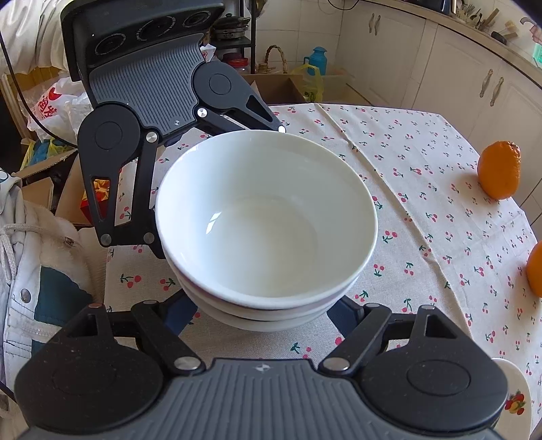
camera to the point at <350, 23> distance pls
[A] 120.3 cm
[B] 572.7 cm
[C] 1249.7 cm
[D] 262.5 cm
[A]
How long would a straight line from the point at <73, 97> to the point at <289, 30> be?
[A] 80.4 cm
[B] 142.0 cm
[B]
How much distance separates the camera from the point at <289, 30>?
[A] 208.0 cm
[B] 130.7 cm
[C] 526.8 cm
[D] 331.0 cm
[B]
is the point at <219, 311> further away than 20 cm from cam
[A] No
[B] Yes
[A]
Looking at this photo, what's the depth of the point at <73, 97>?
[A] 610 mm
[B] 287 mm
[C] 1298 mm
[A]
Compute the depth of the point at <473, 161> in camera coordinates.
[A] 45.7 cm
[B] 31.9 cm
[B]
